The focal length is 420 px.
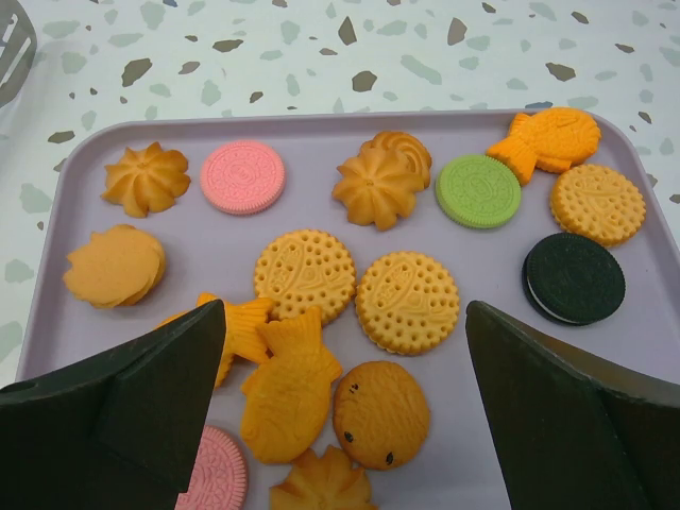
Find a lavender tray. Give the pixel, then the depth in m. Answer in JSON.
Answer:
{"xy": [309, 196], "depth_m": 0.220}

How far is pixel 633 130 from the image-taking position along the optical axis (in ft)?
0.842

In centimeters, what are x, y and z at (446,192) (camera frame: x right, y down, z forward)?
(5.0, -3.5, 21.5)

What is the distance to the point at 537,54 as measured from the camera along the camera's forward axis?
0.913 ft

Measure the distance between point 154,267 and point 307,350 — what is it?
7.9 cm

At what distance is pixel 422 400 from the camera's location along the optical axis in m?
0.176

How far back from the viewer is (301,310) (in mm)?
185

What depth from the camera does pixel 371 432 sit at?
16.9 cm

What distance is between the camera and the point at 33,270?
0.200 m

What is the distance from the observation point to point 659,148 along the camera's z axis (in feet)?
0.827

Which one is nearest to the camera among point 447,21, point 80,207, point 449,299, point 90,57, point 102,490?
point 102,490

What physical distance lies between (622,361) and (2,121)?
0.350 m

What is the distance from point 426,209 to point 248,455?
143 mm

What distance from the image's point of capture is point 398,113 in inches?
9.39

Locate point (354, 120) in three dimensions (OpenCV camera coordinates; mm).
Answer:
(3, -80, 236)

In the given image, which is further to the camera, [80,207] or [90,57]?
[90,57]

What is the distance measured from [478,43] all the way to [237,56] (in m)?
0.160

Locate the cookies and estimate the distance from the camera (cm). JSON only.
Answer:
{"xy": [303, 274], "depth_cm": 19.0}

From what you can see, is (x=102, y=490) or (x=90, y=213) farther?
(x=90, y=213)
